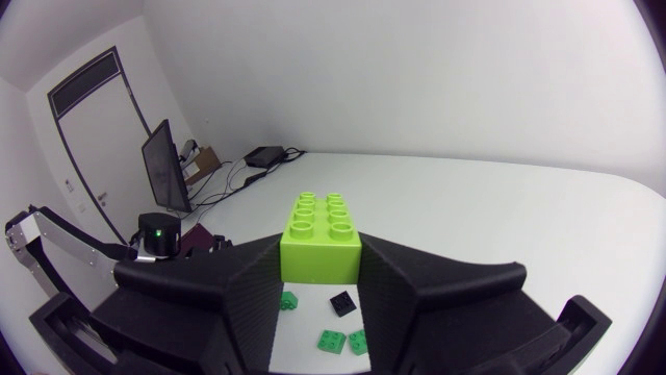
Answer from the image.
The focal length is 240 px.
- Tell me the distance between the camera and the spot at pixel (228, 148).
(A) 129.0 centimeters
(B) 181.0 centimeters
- B
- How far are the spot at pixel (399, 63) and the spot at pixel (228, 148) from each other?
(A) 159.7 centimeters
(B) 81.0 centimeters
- A
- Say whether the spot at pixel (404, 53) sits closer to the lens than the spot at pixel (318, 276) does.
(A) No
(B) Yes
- A
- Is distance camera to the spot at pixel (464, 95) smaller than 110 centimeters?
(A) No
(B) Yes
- B
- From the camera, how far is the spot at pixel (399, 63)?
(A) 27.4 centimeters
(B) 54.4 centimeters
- B
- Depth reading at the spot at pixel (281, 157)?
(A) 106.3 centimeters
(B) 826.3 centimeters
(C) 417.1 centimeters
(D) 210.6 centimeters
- A
